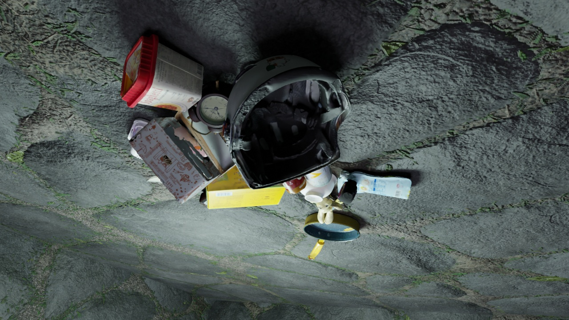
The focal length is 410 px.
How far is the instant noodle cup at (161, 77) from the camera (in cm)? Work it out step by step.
Edges: (123, 73), (203, 73)
Real span ≈ 15.0 cm
Span in the image = 203 - 123 = 80 px
Depth = focal length × real span / span in the image = 410 × 15.0 / 80 = 76.9 cm
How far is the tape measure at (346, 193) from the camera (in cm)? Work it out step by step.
Edges: (354, 180), (342, 203)
Real span ≈ 6.6 cm
Span in the image = √((354 - 342)² + (203 - 180)²) = 26 px
Depth = focal length × real span / span in the image = 410 × 6.6 / 26 = 104.1 cm
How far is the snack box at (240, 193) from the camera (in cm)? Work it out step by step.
Edges: (205, 193), (285, 188)
Real span ≈ 21.9 cm
Span in the image = √((285 - 205)² + (193 - 188)²) = 80 px
Depth = focal length × real span / span in the image = 410 × 21.9 / 80 = 112.2 cm
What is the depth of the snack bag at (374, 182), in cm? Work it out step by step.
Edges: (337, 180), (410, 188)
Real span ≈ 19.6 cm
Span in the image = √((410 - 337)² + (188 - 180)²) = 73 px
Depth = focal length × real span / span in the image = 410 × 19.6 / 73 = 110.1 cm
